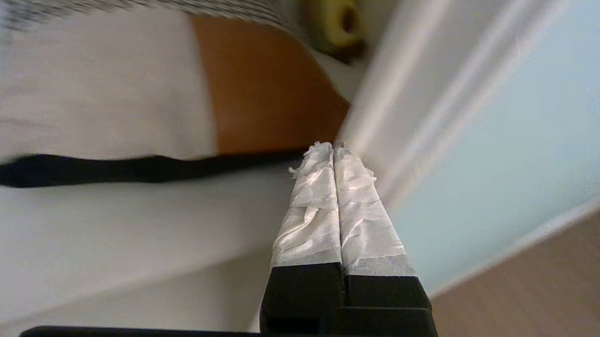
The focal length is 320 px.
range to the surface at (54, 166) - 287 millimeters.
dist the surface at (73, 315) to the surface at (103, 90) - 224 millimeters.
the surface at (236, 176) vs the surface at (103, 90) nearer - The surface at (103, 90).
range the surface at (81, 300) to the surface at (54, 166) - 129 millimeters.
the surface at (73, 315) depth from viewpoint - 295 millimeters.
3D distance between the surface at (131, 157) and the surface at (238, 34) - 265 millimeters.
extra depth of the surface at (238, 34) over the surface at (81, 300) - 180 millimeters.
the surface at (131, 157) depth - 314 millimeters.
